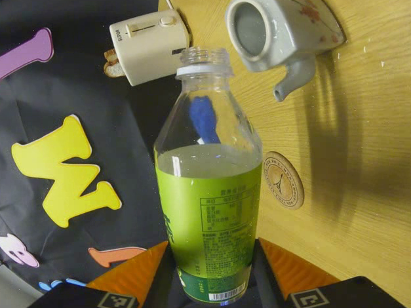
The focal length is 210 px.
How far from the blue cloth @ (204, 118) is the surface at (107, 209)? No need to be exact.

629 millimetres

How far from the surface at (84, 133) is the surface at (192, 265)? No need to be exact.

565 millimetres

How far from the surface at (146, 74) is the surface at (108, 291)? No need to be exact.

484 millimetres

